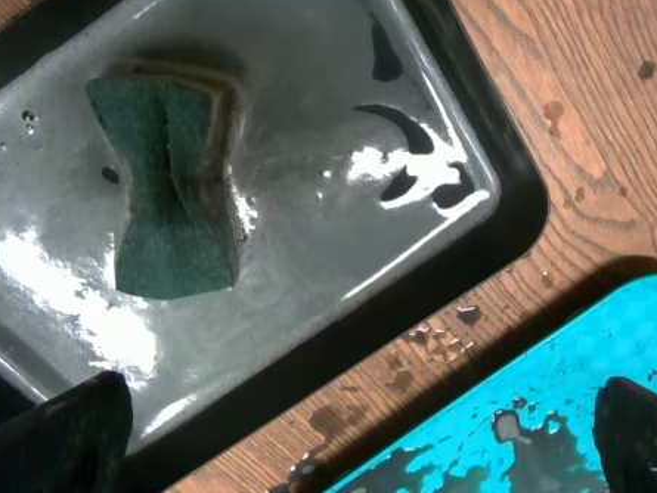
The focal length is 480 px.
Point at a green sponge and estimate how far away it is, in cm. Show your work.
Location: (157, 114)
Edges: (152, 77), (168, 298)
Size in pixels = sqrt((168 - 152)**2 + (298 - 77)**2) = 222 px
Real size ~ 9.0 cm
Depth = focal length * real size / size in pixels = 480 * 9.0 / 222 = 19.5 cm
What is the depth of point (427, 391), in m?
0.28
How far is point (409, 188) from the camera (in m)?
0.24
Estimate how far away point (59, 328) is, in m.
0.23
